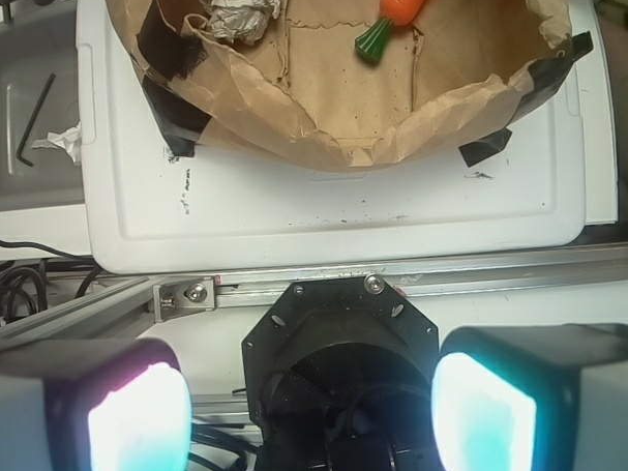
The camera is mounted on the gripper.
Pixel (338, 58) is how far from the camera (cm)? 27.4 centimeters.
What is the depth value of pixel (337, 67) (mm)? 274 millimeters.
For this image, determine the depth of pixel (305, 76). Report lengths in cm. 27.3 centimeters.
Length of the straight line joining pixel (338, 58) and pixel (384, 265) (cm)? 17.1 centimeters.
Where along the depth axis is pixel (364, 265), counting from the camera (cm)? 27.8 centimeters.
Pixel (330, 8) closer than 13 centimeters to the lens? No.
